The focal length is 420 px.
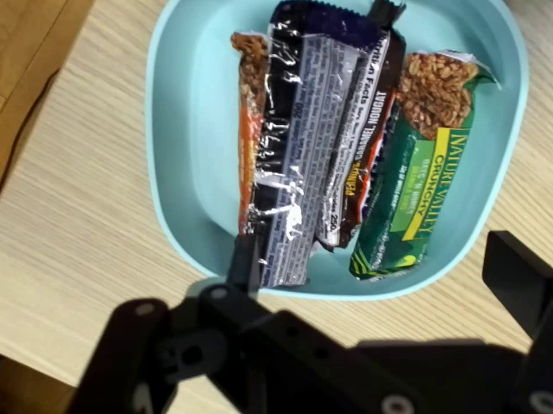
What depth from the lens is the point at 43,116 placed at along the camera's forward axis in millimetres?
247

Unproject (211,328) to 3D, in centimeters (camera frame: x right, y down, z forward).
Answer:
(-1.7, 3.2, 11.1)

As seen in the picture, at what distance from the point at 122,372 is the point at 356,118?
154 millimetres

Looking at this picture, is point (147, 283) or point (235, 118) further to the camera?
point (147, 283)

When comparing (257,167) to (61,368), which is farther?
(61,368)

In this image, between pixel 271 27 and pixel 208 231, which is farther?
pixel 208 231

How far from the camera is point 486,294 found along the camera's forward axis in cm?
28.9

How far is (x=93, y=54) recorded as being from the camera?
0.230 metres

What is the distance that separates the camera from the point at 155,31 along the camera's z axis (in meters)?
0.196

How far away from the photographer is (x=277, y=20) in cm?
17.8

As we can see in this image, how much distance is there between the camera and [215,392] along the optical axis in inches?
13.54

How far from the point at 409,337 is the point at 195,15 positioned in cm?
25.7

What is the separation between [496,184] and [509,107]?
39mm

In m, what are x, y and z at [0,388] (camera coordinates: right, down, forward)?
(-0.894, 0.593, 1.408)

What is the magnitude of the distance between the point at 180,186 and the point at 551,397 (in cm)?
21.1

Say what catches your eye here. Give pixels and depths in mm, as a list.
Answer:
- green Nature Valley bar [409,195]: 217 mm
- brown-and-white wrapper [360,150]: 214 mm
- teal tray [202,144]: 249 mm
- orange-wrapped bar [250,138]: 207 mm

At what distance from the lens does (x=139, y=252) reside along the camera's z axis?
288 millimetres

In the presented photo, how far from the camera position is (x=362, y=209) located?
231 mm
